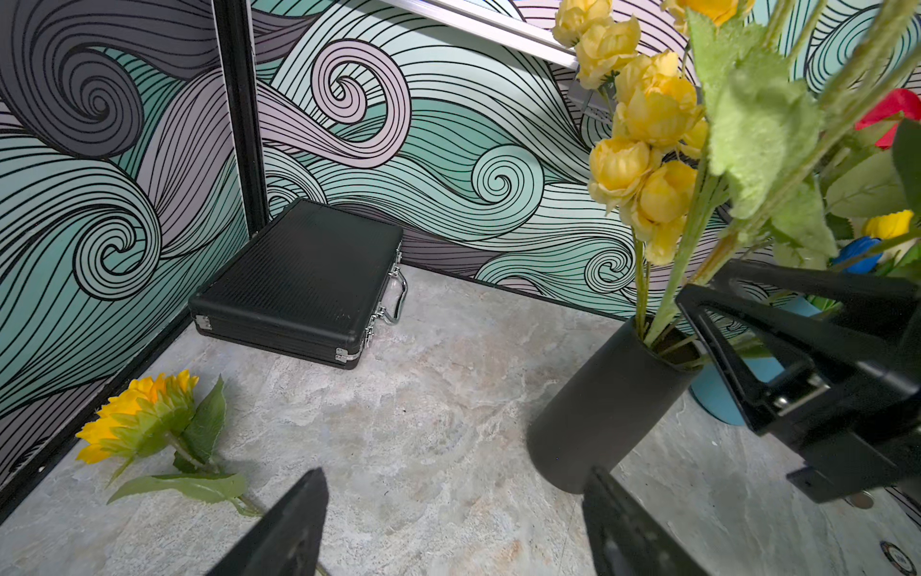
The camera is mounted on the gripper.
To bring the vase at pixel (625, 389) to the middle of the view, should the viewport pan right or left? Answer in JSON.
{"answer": "right"}
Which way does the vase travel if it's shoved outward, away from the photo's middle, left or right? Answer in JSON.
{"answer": "right"}
